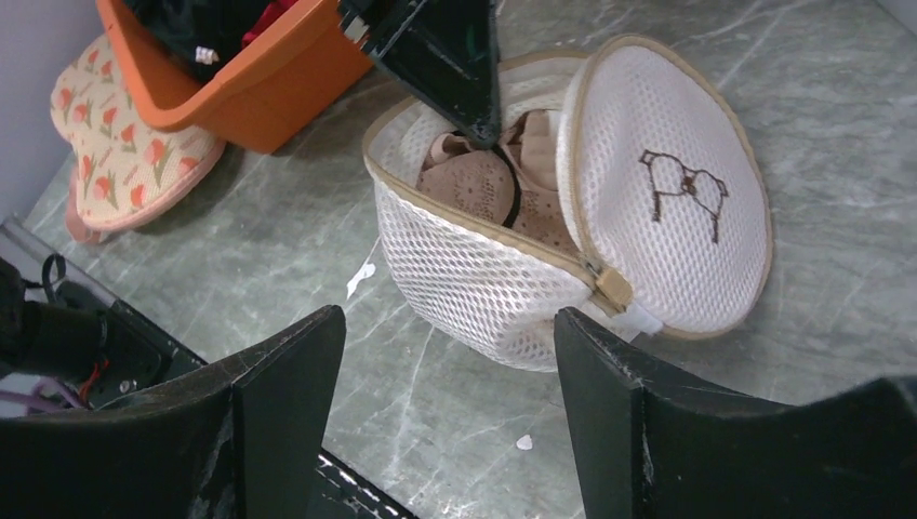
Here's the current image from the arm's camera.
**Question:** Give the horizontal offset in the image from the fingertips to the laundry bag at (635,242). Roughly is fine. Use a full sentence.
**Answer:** Measured left/right from the fingertips, the laundry bag at (635,242) sits 8 centimetres to the right.

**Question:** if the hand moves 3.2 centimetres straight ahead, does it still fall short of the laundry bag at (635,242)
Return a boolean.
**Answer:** true

